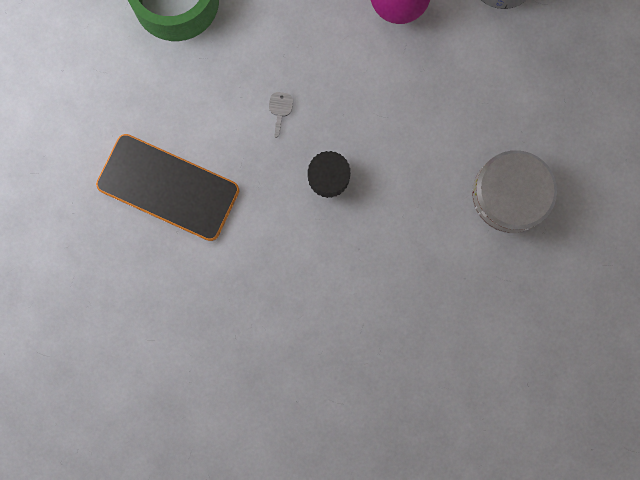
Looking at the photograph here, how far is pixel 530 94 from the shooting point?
95.6cm

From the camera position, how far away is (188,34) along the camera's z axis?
948 mm

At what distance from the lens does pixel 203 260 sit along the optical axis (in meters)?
0.930

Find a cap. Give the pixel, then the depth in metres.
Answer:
(328, 174), 0.914 metres

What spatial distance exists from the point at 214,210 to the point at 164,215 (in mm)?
54

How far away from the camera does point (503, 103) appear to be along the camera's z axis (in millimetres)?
954

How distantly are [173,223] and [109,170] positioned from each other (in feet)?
0.298

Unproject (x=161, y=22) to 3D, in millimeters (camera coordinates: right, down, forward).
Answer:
(-167, -230, 913)

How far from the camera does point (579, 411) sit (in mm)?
913

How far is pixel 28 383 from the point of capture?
91.3 centimetres

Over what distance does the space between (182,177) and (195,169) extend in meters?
0.016

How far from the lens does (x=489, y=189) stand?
35.69 inches

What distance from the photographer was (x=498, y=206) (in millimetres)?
904

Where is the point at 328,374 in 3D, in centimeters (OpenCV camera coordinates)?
(0.9, 14.3, 91.6)

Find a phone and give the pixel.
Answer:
[167,187]

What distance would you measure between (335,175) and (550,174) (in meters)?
0.226
